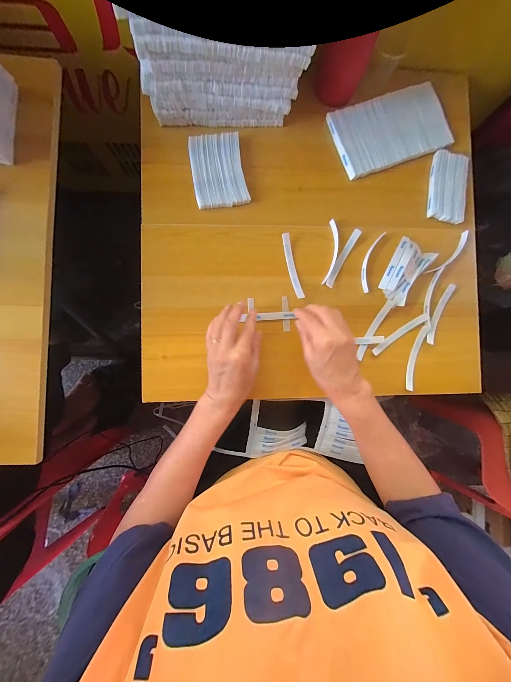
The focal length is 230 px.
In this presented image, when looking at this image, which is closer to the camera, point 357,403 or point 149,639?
point 149,639

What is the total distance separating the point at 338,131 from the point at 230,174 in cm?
20.7

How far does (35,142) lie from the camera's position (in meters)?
0.34

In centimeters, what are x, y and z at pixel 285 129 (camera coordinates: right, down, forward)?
(5.2, -37.6, 41.0)

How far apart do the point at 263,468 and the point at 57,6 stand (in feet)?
2.52

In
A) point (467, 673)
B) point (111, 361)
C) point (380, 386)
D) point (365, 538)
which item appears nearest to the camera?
point (467, 673)

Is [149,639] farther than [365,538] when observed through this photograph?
No

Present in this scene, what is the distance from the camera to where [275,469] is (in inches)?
14.14

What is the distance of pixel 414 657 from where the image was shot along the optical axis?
15.4 cm

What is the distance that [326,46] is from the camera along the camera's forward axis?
1.206 feet

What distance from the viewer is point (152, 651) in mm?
162

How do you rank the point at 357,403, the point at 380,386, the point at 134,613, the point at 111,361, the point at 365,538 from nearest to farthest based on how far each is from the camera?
the point at 134,613
the point at 365,538
the point at 357,403
the point at 380,386
the point at 111,361

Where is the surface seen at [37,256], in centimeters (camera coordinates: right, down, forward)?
(-31.5, -12.2, 33.3)

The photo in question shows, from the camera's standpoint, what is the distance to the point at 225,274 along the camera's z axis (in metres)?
0.41

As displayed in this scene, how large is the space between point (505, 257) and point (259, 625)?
874mm

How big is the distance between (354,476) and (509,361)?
2.213 ft

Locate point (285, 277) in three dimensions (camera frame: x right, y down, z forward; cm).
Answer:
(5.3, -11.1, 40.1)

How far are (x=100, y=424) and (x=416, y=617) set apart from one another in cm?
96.4

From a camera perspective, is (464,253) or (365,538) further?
(464,253)

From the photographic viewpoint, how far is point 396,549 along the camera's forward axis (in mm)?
218

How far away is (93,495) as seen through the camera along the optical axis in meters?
0.84

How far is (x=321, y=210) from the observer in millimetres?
424

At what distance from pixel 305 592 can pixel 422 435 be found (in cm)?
91.2
